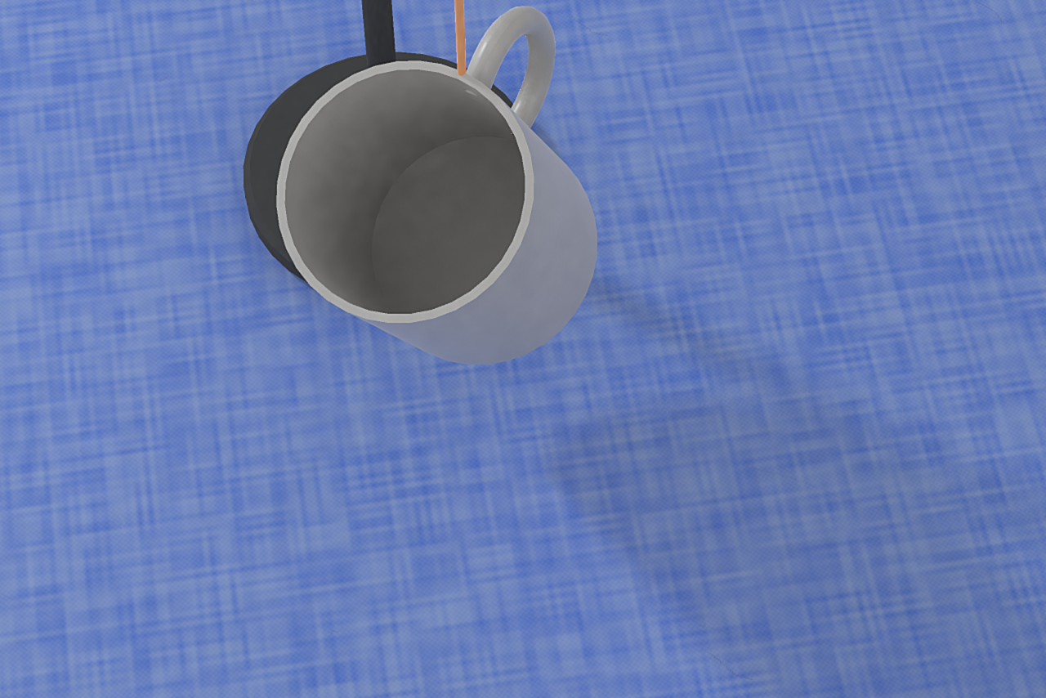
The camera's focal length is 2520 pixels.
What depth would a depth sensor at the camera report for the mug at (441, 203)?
The camera is separated from the mug at (441, 203) by 956 mm.
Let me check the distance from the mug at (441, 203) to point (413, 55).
The distance from the mug at (441, 203) to point (413, 55) is 130 mm.
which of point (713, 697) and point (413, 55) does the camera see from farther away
Of the two, point (713, 697) and point (413, 55), the farther is point (413, 55).
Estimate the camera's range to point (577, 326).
Point (577, 326) appears at a camera distance of 1010 mm.
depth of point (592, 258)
Point (592, 258) is at a depth of 938 mm.
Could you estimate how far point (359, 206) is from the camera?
Seen from the camera, point (359, 206) lies at a depth of 938 mm.
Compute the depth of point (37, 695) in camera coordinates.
Along the camera's viewing axis, point (37, 695) is 927 mm out.
